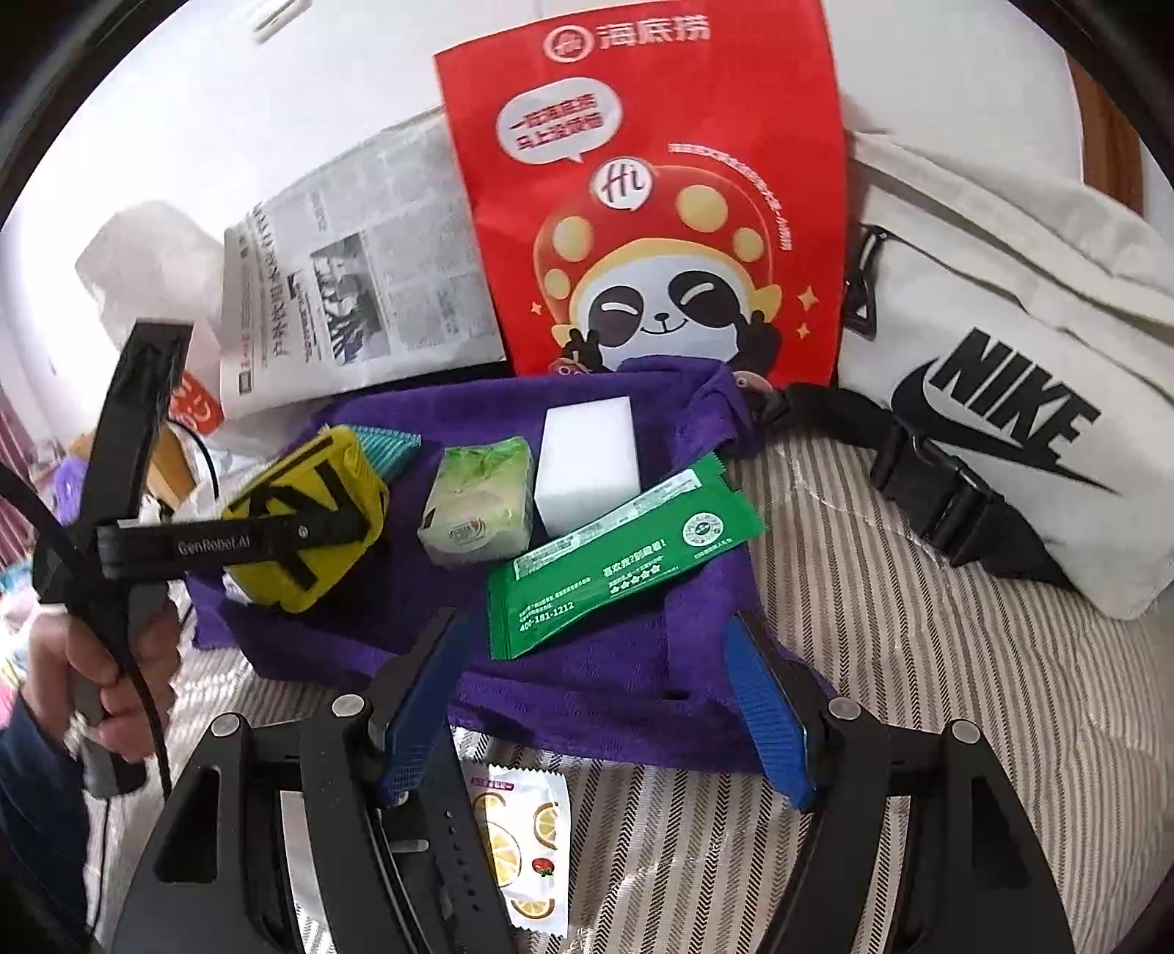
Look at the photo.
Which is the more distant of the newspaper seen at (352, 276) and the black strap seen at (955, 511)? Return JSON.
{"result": "newspaper"}
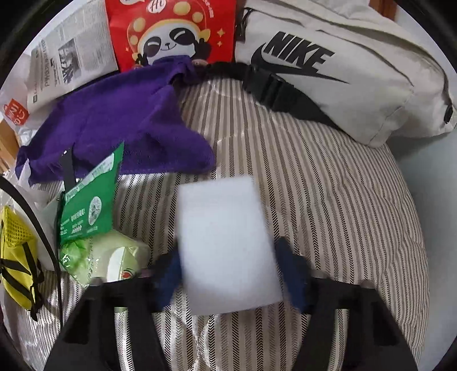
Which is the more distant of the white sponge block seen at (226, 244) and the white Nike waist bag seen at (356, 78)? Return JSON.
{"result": "white Nike waist bag"}
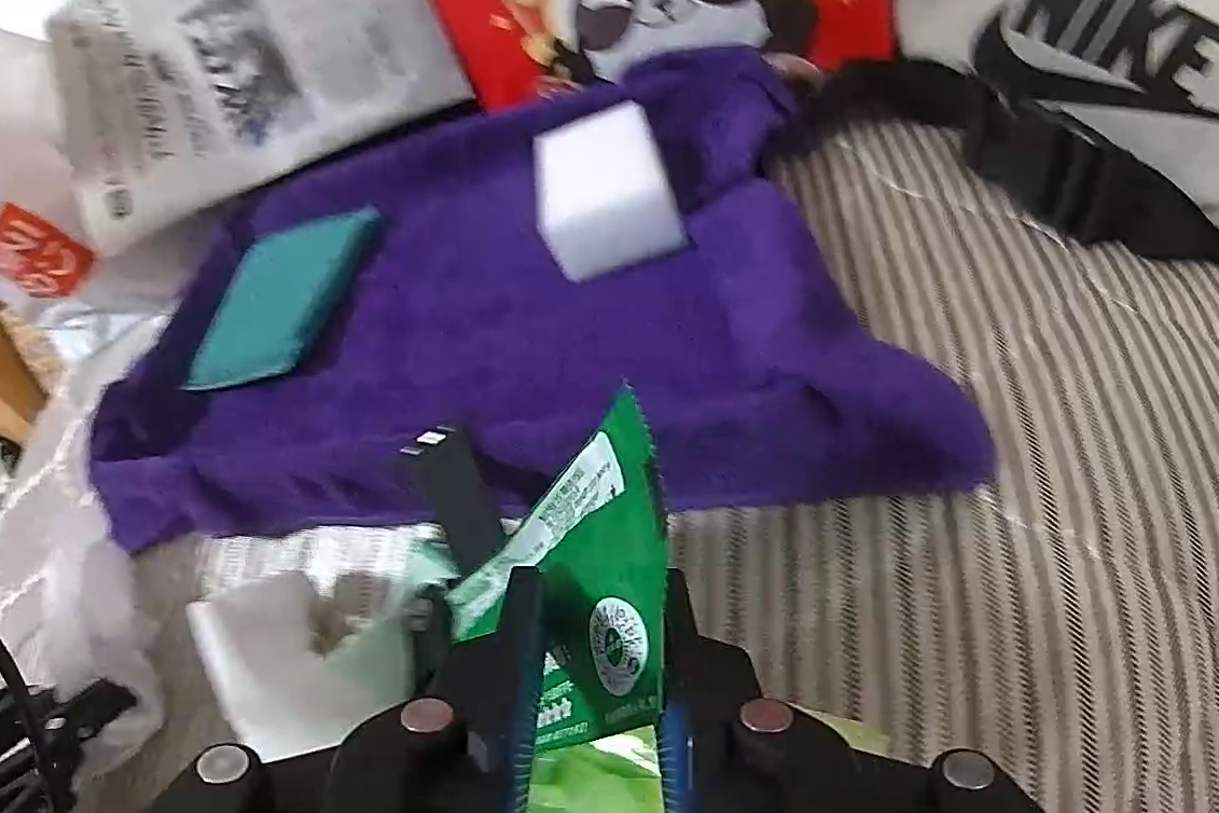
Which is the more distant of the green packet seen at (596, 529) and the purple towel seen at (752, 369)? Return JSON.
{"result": "purple towel"}
